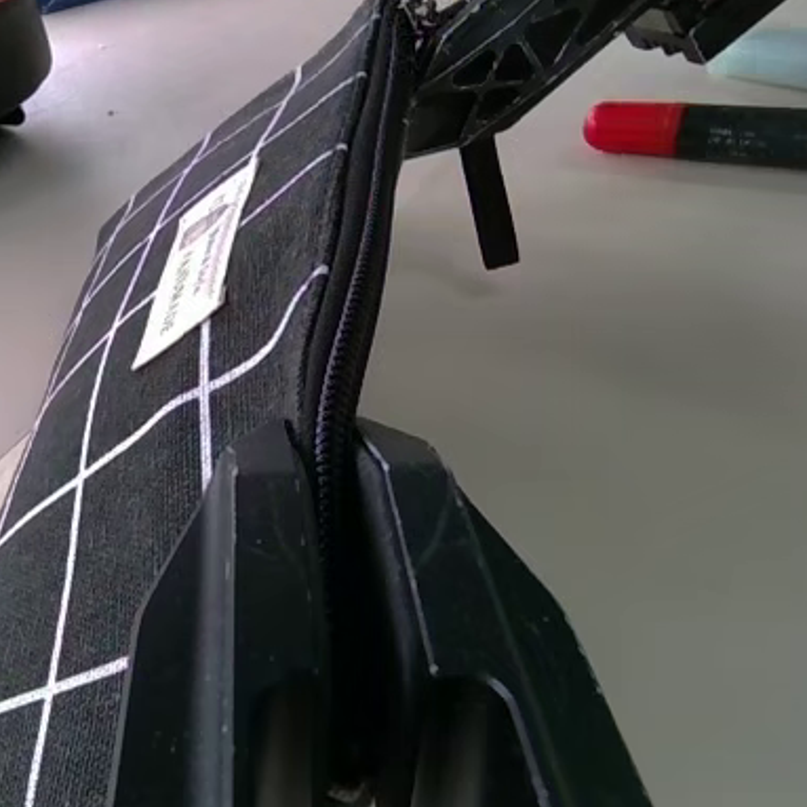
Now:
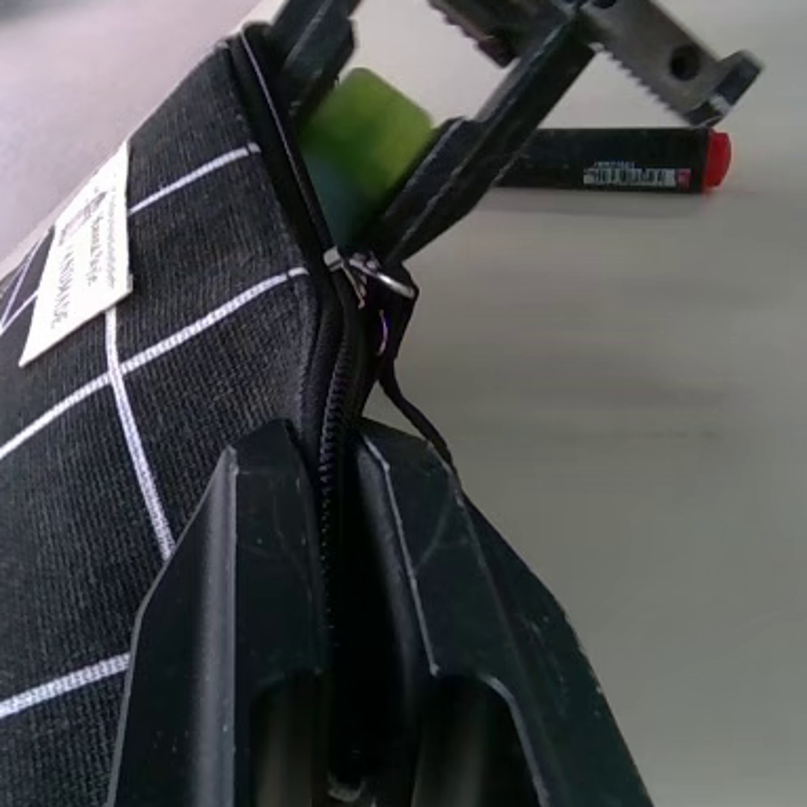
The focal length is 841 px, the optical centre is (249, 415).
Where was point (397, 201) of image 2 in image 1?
moved
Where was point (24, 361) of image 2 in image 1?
moved
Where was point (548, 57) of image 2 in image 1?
moved
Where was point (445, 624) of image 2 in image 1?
on the gripper
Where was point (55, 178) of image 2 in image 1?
hidden
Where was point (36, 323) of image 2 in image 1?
moved
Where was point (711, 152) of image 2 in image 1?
out of view
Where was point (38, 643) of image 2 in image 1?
on the gripper
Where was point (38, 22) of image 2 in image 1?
out of view
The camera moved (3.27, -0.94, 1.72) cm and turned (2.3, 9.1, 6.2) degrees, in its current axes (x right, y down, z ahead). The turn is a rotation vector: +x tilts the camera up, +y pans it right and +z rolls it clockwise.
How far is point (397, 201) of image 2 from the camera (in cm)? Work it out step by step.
Match in image 1: it moved, so can't triangulate
Depth ≈ 16.0 cm
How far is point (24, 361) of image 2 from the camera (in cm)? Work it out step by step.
Match in image 1: it moved, so can't triangulate
Depth ≈ 15.2 cm
